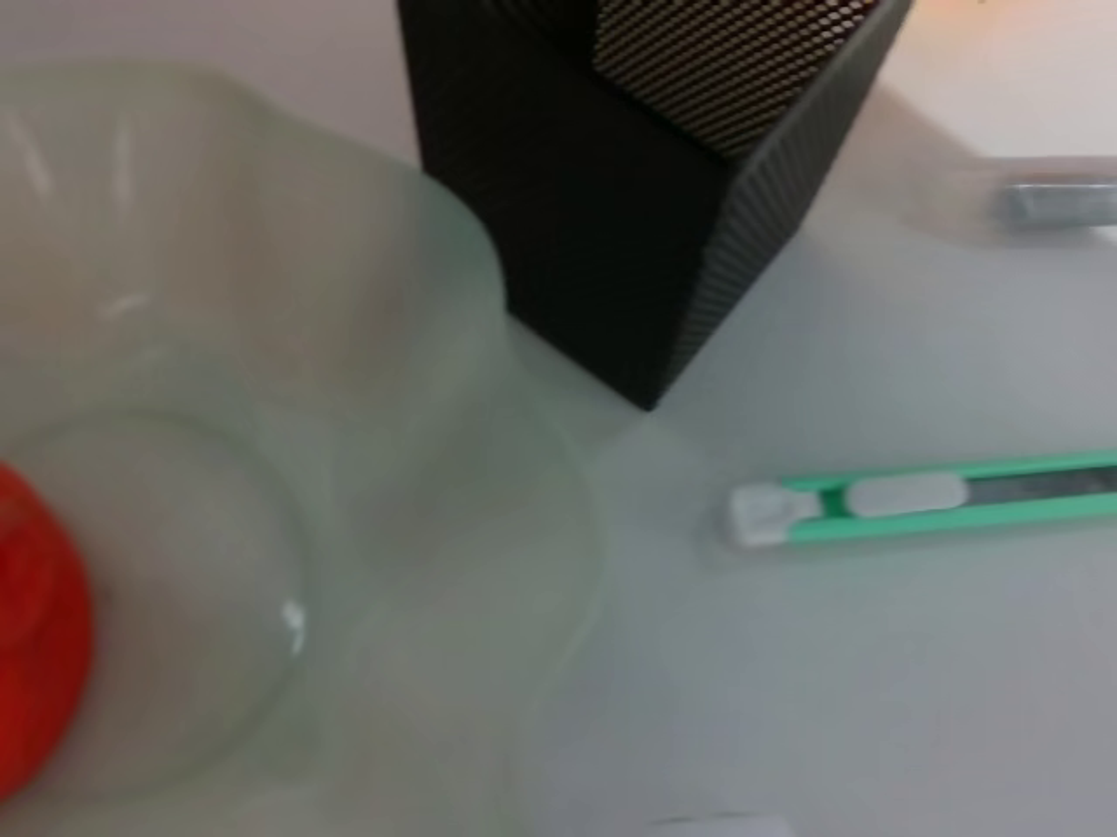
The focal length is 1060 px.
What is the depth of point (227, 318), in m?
0.26
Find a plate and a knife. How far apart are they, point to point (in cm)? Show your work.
Plate: at (351, 351), depth ≈ 25.1 cm
Knife: at (925, 496), depth ≈ 25.2 cm
Gap in the image plane ≈ 14.0 cm
Depth gap = 25.2 - 25.1 = 0.1 cm
Total distance = √(gap in the image plane² + depth gap²) = √(14.0² + 0.1²) = 14.0 cm
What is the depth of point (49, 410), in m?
0.26
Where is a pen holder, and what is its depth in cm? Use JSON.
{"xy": [648, 157], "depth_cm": 18.5}
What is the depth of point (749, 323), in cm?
28.0
